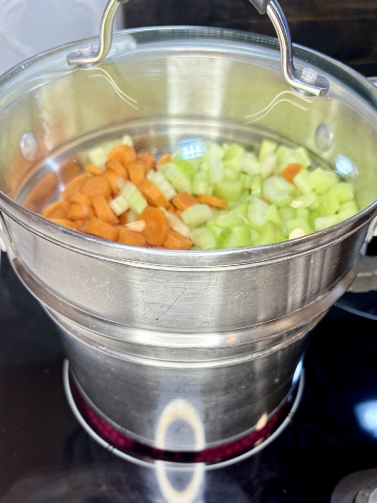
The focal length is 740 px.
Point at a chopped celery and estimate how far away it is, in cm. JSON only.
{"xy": [197, 214], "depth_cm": 48.8}
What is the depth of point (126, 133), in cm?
54.3
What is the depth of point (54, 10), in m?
0.651
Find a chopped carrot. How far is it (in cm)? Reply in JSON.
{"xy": [154, 225], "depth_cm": 47.0}
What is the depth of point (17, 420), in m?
0.531
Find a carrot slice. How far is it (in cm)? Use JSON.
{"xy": [99, 229], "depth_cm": 46.5}
